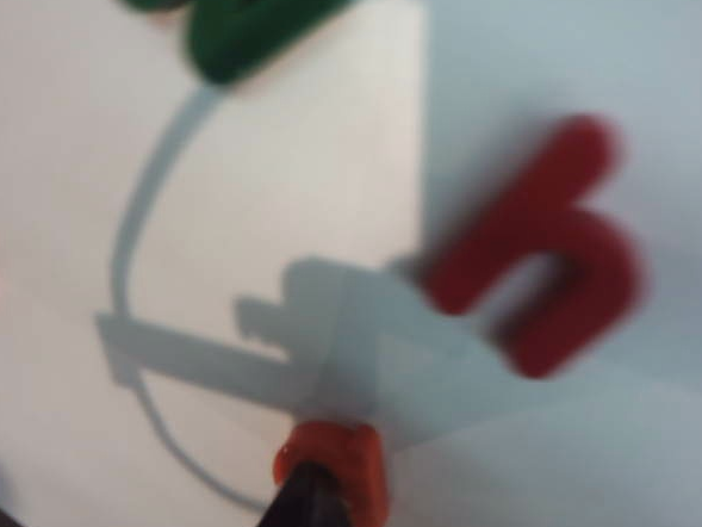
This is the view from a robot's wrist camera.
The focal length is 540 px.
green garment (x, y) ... green garment not found
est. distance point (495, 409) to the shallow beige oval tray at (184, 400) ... not in frame
pixel of the dark red letter ... (533, 231)
